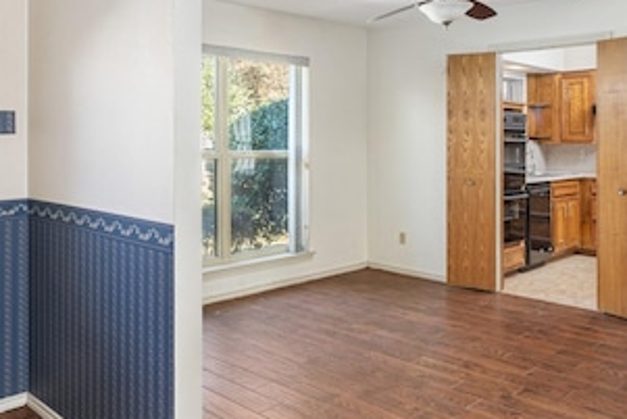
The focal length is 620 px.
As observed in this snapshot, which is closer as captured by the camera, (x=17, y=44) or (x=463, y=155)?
(x=17, y=44)

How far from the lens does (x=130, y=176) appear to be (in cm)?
234

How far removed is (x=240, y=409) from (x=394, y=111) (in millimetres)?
3691

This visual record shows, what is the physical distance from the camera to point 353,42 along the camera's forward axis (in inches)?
237

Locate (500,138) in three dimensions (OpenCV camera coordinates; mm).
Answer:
(1561, -622, 5412)

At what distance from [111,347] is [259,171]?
3007 millimetres

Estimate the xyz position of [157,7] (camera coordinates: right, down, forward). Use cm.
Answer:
(-57, -73, 213)

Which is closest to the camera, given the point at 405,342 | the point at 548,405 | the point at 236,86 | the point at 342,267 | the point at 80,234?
the point at 80,234

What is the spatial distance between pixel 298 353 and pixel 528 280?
3.05 metres

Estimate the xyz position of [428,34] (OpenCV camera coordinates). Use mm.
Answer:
(1054, -1651, 5797)

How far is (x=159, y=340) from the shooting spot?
2.27 meters

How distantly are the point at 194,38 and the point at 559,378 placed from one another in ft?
9.23

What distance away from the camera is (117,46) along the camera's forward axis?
2.33 meters

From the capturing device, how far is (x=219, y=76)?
4.85 m

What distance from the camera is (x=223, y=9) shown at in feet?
15.7

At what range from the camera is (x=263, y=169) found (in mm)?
5390

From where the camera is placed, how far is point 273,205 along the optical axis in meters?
5.53

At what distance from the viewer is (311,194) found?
226 inches

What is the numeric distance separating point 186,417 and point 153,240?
64 centimetres

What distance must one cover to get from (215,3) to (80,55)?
242 centimetres

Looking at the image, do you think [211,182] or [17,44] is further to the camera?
[211,182]

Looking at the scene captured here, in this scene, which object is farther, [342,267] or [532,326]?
[342,267]

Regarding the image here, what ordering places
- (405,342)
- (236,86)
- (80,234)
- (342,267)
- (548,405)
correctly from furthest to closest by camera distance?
(342,267)
(236,86)
(405,342)
(548,405)
(80,234)
